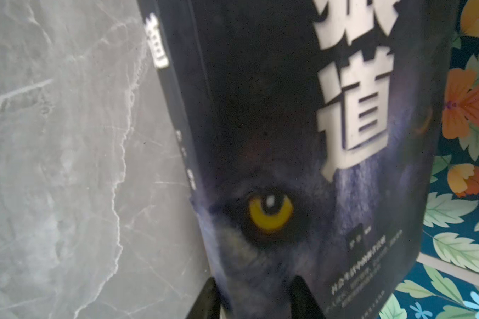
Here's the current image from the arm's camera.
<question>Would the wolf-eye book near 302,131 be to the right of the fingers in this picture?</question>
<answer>yes</answer>
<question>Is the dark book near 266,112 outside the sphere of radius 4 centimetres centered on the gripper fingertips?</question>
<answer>yes</answer>
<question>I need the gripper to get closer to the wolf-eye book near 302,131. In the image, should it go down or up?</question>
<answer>up</answer>
